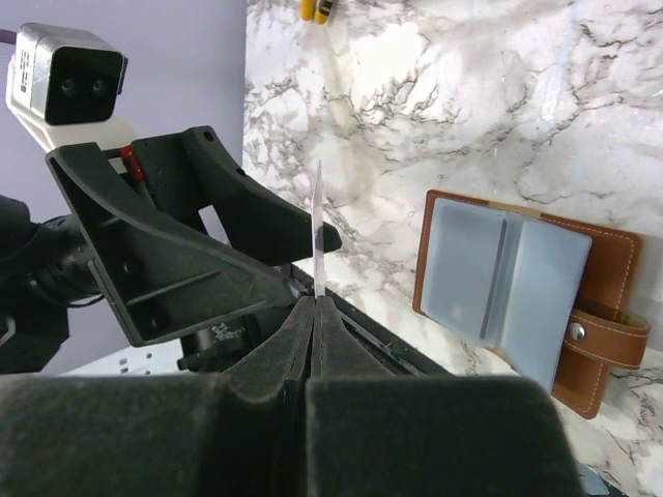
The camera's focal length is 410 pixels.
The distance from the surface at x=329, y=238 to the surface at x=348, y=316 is 223 millimetres.
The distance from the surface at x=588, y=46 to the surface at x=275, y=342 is 237 millimetres.
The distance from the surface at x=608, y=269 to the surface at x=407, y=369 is 206 millimetres.
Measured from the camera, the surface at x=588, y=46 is 219 millimetres away.
